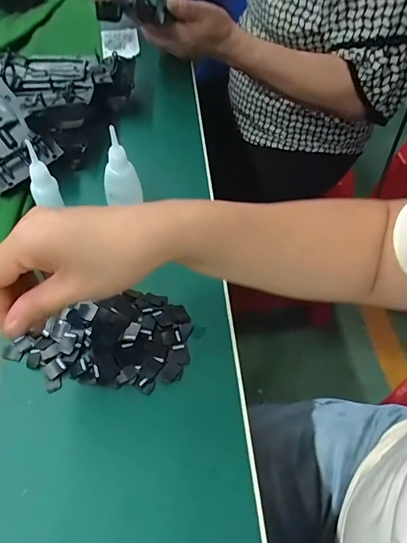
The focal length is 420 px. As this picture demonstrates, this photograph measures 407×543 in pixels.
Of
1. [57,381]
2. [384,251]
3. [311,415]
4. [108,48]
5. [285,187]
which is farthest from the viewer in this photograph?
[285,187]

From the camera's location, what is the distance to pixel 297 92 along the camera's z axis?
0.625 meters

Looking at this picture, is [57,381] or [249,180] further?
[249,180]

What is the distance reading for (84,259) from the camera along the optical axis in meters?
0.213

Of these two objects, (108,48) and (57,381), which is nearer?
(57,381)

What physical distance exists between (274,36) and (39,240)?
60.0cm

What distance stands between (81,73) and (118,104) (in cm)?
5.3

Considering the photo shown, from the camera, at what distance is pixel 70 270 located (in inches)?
8.43

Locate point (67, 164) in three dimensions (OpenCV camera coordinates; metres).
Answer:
(-0.144, -0.111, 0.438)

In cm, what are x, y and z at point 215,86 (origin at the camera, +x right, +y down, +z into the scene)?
(1.9, -34.3, 81.1)

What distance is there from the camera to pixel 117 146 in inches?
14.01

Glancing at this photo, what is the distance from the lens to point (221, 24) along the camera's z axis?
0.558 m

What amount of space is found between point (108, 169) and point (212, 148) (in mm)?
520

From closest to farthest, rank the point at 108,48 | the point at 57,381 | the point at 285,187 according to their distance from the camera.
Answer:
the point at 57,381 < the point at 108,48 < the point at 285,187

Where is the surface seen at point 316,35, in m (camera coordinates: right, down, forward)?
(0.156, -0.329, 0.625)

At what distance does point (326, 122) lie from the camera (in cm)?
73.2

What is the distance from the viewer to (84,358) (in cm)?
29.1

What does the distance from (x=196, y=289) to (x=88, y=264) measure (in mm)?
133

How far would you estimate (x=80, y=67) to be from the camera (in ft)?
1.640

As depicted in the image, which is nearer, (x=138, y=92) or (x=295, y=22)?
(x=138, y=92)

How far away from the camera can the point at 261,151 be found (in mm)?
806

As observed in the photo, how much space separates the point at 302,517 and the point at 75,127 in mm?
447

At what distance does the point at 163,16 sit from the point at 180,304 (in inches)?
14.59
